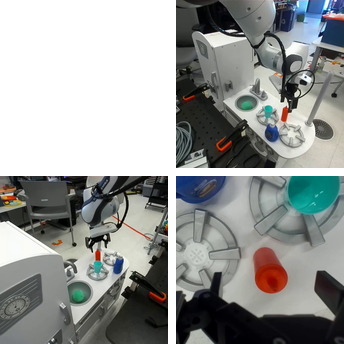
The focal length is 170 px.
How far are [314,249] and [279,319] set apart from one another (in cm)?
19.8

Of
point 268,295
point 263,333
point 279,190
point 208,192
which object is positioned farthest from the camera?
point 268,295

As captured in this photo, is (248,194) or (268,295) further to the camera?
(268,295)

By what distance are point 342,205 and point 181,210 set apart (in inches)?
9.39

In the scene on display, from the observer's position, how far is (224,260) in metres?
0.27

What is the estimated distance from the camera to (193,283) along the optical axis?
283mm

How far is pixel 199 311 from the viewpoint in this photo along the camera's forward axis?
0.328ft

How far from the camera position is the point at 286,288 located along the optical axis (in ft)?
0.95

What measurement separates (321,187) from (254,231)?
0.359 feet

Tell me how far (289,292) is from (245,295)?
0.238 feet

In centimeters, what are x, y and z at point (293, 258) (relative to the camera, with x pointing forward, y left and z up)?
(27.6, -5.2, 0.2)

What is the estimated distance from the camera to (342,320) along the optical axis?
0.281 feet

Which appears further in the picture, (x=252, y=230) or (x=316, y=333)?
(x=252, y=230)

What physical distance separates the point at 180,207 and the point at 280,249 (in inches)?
6.78

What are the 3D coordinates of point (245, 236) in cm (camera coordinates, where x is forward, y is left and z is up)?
(26.9, 2.3, 3.6)

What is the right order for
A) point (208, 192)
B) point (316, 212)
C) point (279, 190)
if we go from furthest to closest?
1. point (279, 190)
2. point (208, 192)
3. point (316, 212)

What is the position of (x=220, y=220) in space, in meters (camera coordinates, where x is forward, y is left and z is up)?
(0.256, 0.061, 0.061)

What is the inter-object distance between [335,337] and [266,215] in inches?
7.55

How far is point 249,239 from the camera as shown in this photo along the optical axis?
27.0 cm

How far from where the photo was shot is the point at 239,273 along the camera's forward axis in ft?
0.93

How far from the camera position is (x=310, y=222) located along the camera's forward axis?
23.7 centimetres

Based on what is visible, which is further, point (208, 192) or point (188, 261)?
point (188, 261)

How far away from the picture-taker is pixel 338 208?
253 millimetres
